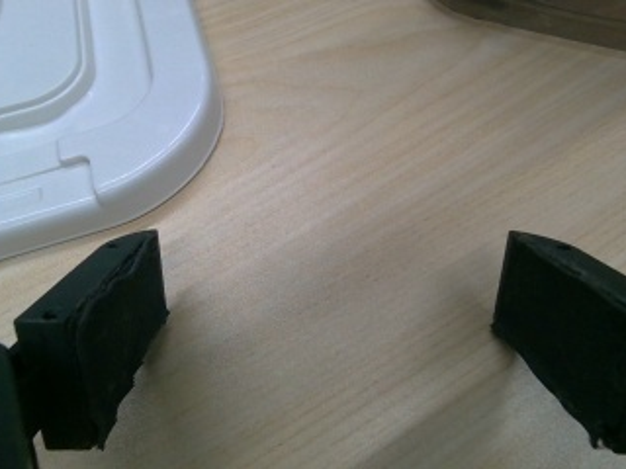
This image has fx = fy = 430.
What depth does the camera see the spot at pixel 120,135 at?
Maybe 112 millimetres.
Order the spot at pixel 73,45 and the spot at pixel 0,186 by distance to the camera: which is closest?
It looks like the spot at pixel 0,186 is nearer.
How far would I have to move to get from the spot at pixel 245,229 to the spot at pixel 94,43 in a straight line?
That's roughly 84 millimetres.
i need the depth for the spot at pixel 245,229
Around 114 millimetres.
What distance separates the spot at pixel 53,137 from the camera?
It's about 119 millimetres away.
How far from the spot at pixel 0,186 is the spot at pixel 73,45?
Close to 53 millimetres.
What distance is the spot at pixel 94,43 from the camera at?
Roughly 136 millimetres from the viewpoint.
